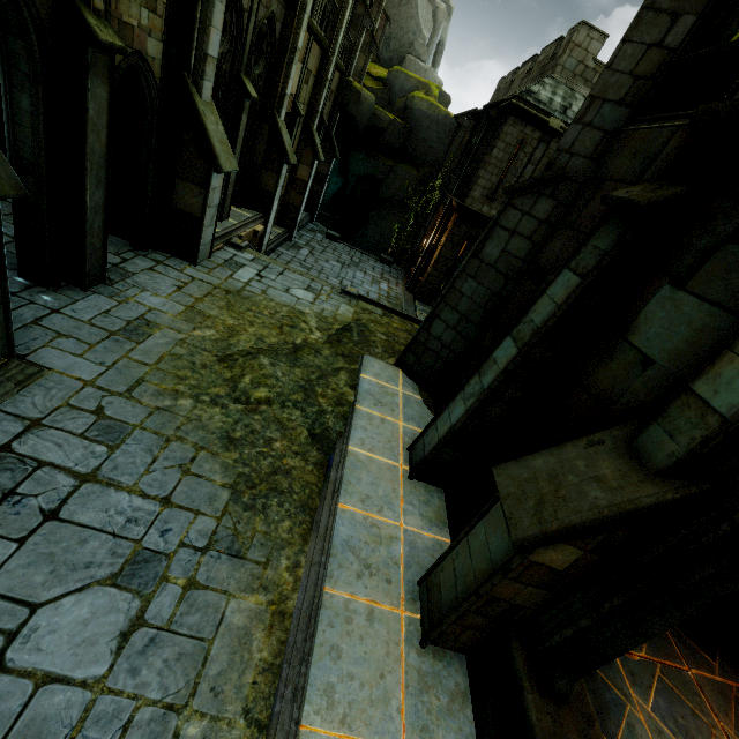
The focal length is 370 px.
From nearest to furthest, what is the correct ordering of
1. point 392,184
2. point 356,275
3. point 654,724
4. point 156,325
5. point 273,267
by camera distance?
point 654,724, point 156,325, point 273,267, point 356,275, point 392,184

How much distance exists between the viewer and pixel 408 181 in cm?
2792

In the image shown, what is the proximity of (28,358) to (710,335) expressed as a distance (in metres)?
7.90

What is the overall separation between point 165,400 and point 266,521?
247 centimetres

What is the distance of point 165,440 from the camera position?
16.5 feet

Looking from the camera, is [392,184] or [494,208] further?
[392,184]

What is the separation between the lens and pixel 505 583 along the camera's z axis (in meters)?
3.32

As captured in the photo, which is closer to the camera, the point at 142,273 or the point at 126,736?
the point at 126,736

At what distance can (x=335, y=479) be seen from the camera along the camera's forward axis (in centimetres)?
552

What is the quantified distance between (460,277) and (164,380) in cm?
568

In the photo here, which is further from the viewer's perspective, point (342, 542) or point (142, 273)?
point (142, 273)

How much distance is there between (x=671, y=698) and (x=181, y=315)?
9.14 meters

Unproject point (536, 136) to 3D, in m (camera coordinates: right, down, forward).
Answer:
(7.28, -10.15, 16.12)

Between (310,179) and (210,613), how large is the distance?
19727 mm

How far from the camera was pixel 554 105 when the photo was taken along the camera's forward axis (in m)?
15.8

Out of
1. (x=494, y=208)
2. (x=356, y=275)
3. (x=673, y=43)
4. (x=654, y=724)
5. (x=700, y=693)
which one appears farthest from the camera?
(x=356, y=275)

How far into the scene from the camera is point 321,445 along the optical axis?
6.12 metres

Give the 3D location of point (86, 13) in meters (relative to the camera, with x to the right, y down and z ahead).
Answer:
(-3.77, -4.73, 4.91)

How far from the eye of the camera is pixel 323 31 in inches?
634

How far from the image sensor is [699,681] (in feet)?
14.0

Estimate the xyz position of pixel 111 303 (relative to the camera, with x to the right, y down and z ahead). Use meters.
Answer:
(-4.84, -1.25, 6.93)

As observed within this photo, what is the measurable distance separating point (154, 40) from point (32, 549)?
27.2 ft

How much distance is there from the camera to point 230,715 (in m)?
3.15
